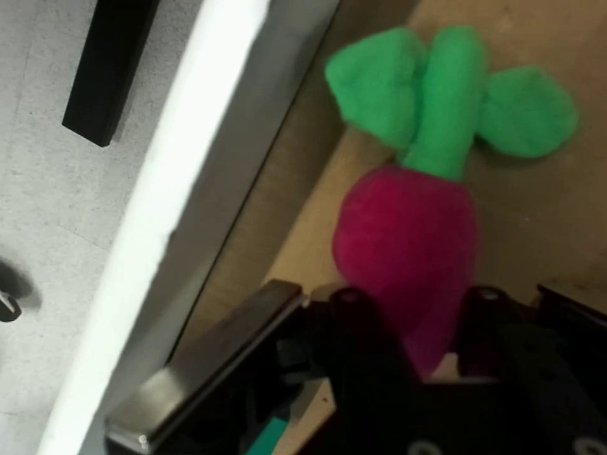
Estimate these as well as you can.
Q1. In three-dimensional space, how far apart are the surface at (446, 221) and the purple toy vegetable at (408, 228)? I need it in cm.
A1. 1.1 cm.

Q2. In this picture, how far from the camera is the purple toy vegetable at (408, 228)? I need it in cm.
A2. 13.3 cm.

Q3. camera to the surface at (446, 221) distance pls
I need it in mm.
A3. 132 mm.

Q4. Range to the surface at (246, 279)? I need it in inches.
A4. 7.7 in.

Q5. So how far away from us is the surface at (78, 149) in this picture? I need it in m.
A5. 0.747 m.

